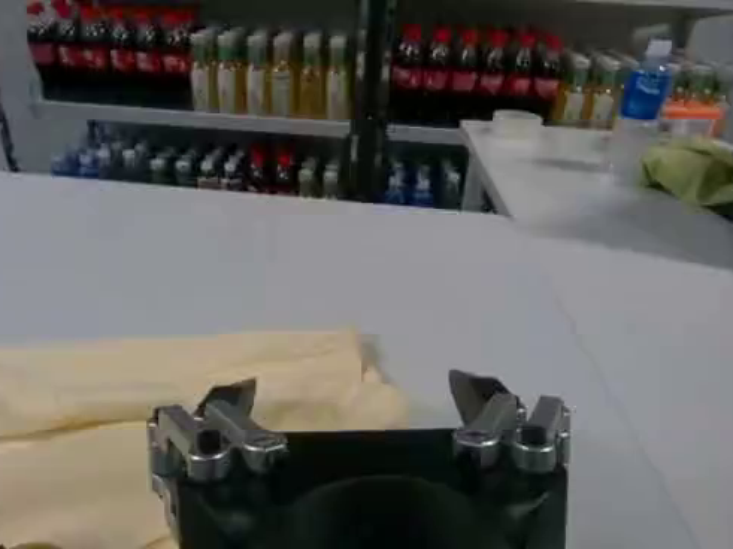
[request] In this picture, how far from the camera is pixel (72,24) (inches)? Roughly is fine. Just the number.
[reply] 49
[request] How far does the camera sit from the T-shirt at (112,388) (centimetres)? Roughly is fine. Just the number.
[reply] 32
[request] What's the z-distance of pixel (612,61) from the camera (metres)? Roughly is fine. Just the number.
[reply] 1.28
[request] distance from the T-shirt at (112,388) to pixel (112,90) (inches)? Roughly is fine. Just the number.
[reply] 50
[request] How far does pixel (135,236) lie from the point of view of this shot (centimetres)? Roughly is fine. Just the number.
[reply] 52
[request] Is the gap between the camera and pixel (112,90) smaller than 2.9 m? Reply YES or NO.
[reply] YES
